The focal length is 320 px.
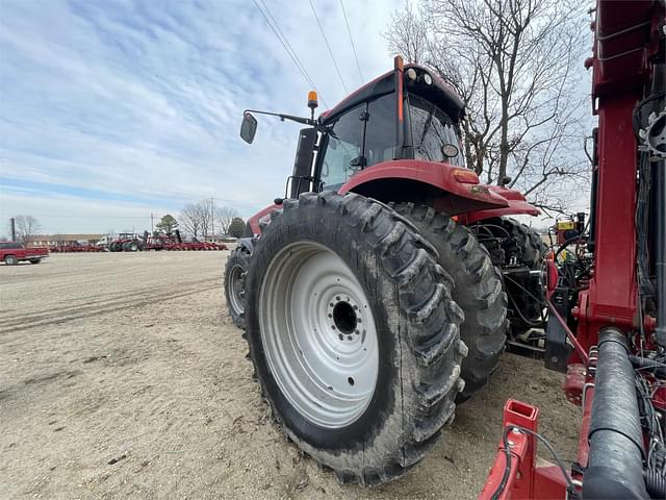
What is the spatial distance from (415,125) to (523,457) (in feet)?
6.97

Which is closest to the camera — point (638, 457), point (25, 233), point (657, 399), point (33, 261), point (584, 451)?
point (638, 457)

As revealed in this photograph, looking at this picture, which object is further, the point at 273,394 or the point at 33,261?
the point at 33,261

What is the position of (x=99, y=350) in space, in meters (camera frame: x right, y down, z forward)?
(-2.55, 1.10, 3.45)

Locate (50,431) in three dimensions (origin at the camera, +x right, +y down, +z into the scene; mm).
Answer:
(-1825, 1173, 2041)

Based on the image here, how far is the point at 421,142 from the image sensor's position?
2.46 meters

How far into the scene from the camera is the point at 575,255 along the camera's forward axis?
8.75 ft

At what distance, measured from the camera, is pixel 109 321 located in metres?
4.65

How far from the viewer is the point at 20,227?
59906 millimetres

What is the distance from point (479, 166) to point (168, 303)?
1107 centimetres

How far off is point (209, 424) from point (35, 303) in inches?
255

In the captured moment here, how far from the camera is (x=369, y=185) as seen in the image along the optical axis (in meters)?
2.26

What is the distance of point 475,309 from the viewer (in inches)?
68.2

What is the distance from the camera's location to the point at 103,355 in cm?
329

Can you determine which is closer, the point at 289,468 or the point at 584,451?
the point at 584,451

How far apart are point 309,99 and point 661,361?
3128mm

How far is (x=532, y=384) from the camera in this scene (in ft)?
8.67

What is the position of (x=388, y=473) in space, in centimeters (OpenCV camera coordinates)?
(24, 97, 137)

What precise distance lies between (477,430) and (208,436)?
66.8 inches

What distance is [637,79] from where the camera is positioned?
5.11ft

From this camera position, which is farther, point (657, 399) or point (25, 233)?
point (25, 233)

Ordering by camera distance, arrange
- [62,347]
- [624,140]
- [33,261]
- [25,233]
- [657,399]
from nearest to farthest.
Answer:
[657,399] → [624,140] → [62,347] → [33,261] → [25,233]

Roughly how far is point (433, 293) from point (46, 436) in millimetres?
2527
